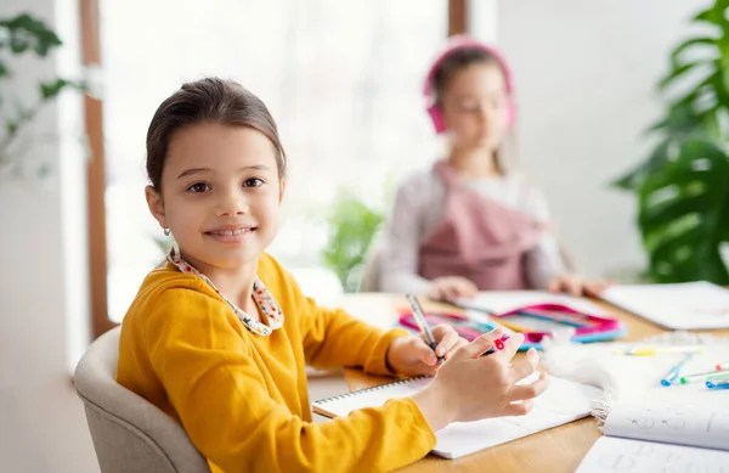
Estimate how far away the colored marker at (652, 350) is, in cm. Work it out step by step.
Edges: (612, 353), (702, 349)
True size parallel to the image plane ≈ 13.3 cm
Size in the image = √((702 − 612)² + (353 − 349)²) = 90 px
Focal length ≈ 790 px
Distance = focal length × true size / size in the image = 790 × 13.3 / 90 = 116.7 cm
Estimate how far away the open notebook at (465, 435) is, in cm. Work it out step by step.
Edges: (313, 411), (592, 408)
True size parallel to the image plane ≈ 32.4 cm
Size in the image = √((592 − 313)² + (411 − 408)²) = 279 px
Distance = focal length × true size / size in the image = 790 × 32.4 / 279 = 91.7 cm
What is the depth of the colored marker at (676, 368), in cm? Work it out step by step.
Edges: (693, 353), (663, 386)
True size parallel to the image plane ≈ 5.7 cm
Size in the image = √((693 − 663)² + (386 − 353)²) = 45 px
Distance = focal length × true size / size in the image = 790 × 5.7 / 45 = 100.1 cm
